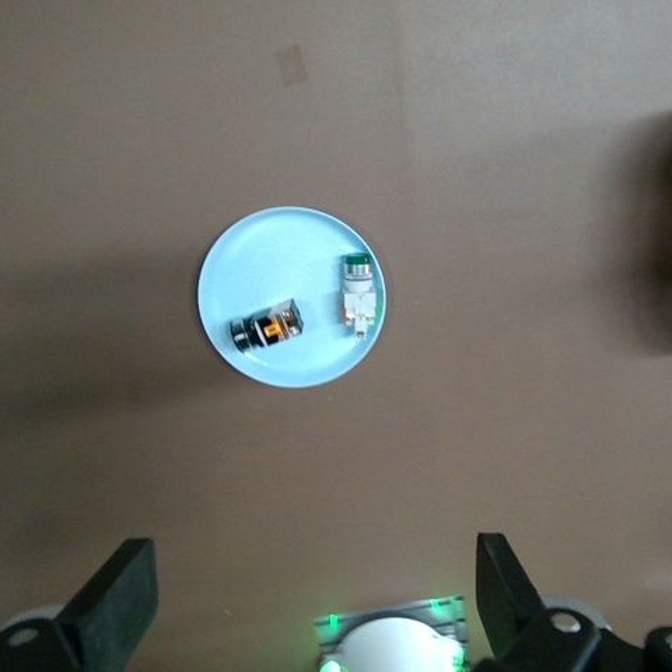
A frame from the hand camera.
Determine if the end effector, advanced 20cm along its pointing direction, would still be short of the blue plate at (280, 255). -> yes
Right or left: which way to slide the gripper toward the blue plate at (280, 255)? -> left
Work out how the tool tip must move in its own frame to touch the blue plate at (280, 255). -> 6.3cm to the left, 11.4cm up, 38.3cm forward
